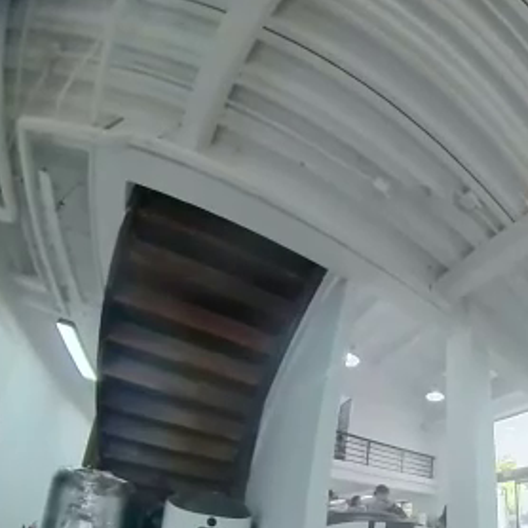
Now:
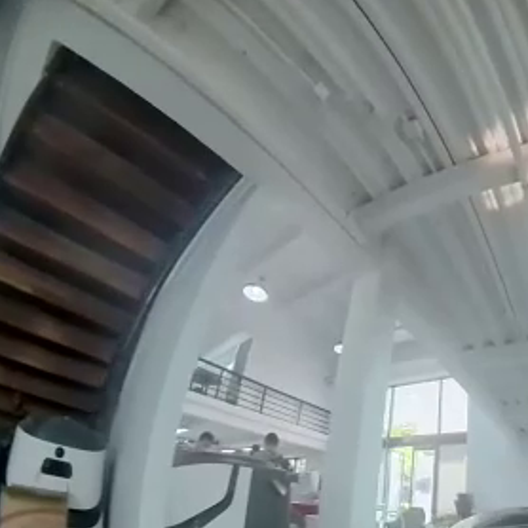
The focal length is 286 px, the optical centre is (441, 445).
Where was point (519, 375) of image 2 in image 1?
out of view
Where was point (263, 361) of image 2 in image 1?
[365, 419]
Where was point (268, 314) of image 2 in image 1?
[363, 375]
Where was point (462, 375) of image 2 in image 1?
out of view
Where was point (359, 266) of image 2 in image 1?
[449, 331]
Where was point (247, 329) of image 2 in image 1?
[349, 393]
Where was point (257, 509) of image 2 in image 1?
out of view
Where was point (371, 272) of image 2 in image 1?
[461, 334]
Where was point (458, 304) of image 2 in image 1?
out of view
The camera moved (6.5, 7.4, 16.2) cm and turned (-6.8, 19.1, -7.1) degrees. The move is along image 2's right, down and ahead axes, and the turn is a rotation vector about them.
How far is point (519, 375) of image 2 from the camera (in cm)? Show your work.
Match in image 1: out of view, so can't triangulate
Depth ≈ 368.9 cm
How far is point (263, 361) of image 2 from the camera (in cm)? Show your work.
Match in image 1: (365, 419)
Lens distortion: too large to triangulate
Depth ≈ 637.5 cm
